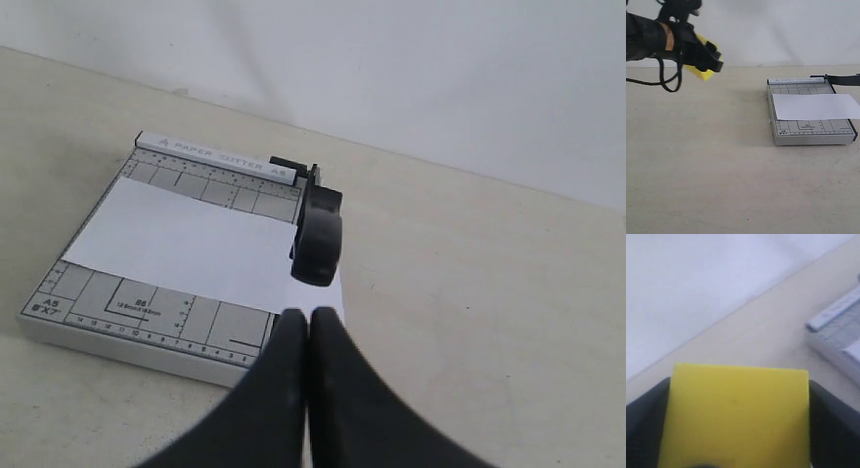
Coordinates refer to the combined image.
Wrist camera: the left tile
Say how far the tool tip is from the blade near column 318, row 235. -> Around 8.6 centimetres
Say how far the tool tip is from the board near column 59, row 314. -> Around 29.1 centimetres
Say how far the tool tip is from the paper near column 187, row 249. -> Around 30.4 centimetres
